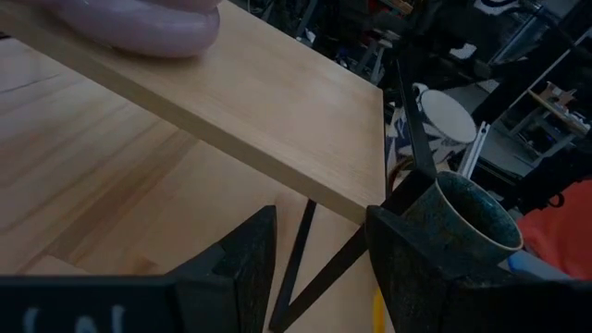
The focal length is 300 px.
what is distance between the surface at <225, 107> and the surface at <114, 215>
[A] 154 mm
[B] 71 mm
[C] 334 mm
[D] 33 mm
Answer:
[A]
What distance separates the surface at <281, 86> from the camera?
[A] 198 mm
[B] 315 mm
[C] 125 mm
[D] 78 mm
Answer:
[A]
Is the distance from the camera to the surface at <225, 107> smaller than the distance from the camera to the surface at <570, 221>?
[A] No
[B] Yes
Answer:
[B]
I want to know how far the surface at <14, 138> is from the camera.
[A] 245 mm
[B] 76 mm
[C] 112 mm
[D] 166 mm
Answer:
[A]
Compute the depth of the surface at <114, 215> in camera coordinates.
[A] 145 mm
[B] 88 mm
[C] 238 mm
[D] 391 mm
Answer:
[C]
